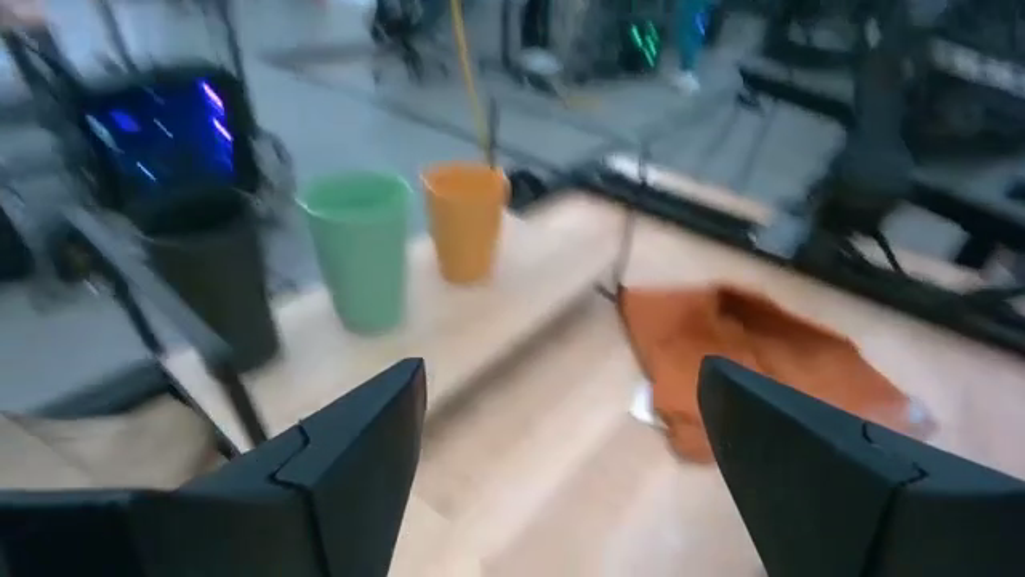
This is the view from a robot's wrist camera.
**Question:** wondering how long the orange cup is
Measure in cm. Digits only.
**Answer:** 11.6

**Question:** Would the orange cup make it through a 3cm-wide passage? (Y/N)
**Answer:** N.

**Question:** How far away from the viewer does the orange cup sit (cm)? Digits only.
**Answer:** 50.6

